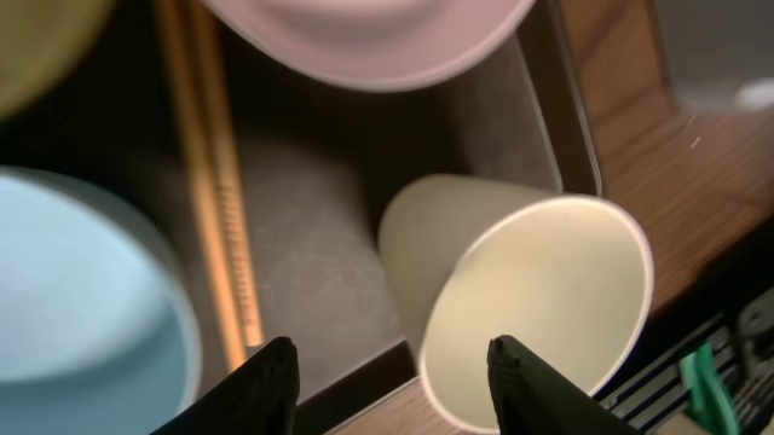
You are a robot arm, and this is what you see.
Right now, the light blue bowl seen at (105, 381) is 13 centimeters from the gripper tips.
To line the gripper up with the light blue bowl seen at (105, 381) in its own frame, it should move 11 centimeters to the left and 6 centimeters down.
